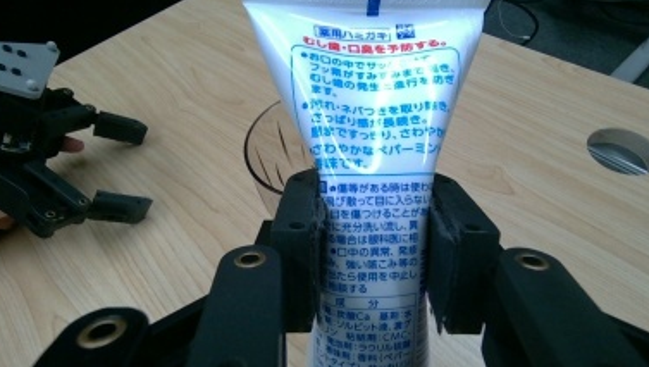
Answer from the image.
Q: Please report the distance between the lens and the tube at (372, 136). Don't use digits.
A: nine centimetres
Q: What is the direct line distance between the spot at (627, 162) and the tube at (372, 136)? Don't use digits.
A: thirty centimetres
Q: Depth of the spot at (143, 278) from the viewer? Don't use digits.
A: twenty-seven centimetres
Q: distance the spot at (57, 150) and the spot at (143, 278)
Don't use digits.
A: fourteen centimetres
Q: Which is the closer of the two, the spot at (80, 173) or the spot at (627, 162)?
A: the spot at (627, 162)
Q: How far off is the spot at (57, 150) from whoever took this picture? Don't use digits.
A: thirty-two centimetres
